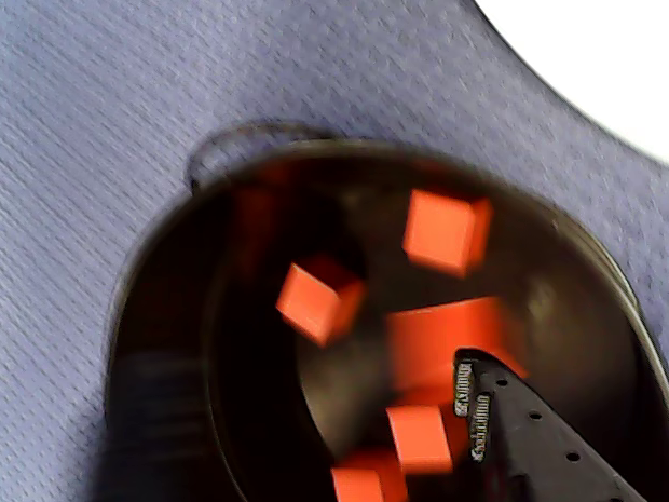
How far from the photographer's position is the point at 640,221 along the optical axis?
0.612ft

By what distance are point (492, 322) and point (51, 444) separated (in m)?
0.27

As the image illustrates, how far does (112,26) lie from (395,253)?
0.17 metres

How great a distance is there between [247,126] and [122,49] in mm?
79

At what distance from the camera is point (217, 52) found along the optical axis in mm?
228

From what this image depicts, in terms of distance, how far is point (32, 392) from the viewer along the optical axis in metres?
0.30

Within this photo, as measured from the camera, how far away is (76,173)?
0.26 m

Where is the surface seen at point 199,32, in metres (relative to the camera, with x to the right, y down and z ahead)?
(-0.059, -0.091, 0.228)

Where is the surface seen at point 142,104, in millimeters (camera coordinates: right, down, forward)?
(-87, -65, 245)

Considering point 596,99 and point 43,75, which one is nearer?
point 596,99

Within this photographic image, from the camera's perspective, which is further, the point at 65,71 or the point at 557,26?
the point at 65,71

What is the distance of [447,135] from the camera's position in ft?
0.68

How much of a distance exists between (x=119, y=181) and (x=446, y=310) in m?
0.16

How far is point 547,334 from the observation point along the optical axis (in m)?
0.20

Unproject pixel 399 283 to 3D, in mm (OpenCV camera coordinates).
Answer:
(24, 12, 220)

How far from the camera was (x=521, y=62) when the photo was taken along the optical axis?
187mm

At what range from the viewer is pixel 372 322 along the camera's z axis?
229 millimetres

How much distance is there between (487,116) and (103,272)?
0.19 meters

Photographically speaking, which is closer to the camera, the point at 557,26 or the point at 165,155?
the point at 557,26

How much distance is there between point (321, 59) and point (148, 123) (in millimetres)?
85

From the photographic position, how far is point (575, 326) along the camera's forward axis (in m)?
0.19
